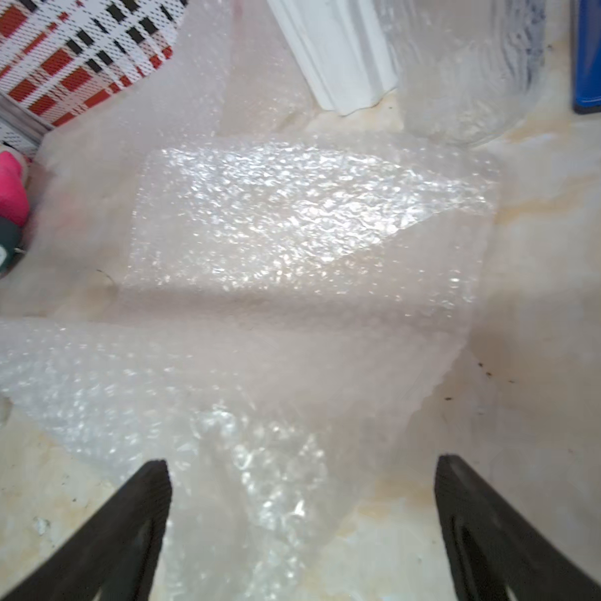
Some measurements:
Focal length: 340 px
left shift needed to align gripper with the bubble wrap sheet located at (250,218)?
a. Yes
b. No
a.

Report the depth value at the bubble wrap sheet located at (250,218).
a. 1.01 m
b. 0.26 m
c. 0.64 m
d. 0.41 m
b.

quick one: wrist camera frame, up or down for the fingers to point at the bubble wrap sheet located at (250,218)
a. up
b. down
a.

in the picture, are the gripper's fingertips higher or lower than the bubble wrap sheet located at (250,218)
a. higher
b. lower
b.

